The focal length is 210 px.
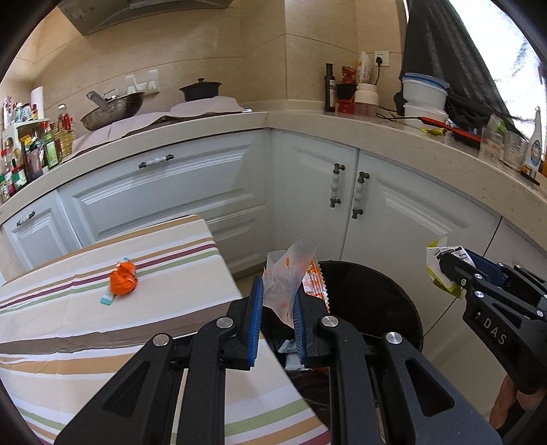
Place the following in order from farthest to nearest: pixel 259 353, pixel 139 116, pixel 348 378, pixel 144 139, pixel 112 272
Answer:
1. pixel 139 116
2. pixel 144 139
3. pixel 112 272
4. pixel 259 353
5. pixel 348 378

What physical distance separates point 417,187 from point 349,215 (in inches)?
8.53

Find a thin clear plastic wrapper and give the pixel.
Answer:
(291,274)

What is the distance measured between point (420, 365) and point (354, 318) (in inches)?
15.26

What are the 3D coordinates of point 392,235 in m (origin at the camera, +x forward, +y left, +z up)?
(0.416, -0.259, -0.012)

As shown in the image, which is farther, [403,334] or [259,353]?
[403,334]

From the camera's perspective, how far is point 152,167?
0.563 meters

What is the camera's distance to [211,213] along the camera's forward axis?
2.510ft

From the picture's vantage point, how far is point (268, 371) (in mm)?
164

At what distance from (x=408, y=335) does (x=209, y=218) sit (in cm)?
72.9

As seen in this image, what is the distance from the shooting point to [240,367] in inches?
2.51

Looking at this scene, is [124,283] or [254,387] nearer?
[254,387]

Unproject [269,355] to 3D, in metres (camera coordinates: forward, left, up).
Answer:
(0.179, 0.007, -0.123)

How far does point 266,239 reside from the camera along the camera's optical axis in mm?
977

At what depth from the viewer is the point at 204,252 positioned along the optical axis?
314mm

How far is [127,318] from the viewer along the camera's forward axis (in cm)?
20.1

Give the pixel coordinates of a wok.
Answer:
(113, 110)

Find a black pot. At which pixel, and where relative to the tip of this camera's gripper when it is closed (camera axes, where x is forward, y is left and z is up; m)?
[200, 90], offset (0.580, 0.325, 0.632)

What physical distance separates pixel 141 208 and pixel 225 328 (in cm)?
70.0

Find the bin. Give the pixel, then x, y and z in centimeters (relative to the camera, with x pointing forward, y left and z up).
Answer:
(369, 301), at (36.9, -18.4, -14.2)

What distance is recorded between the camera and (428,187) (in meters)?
0.305
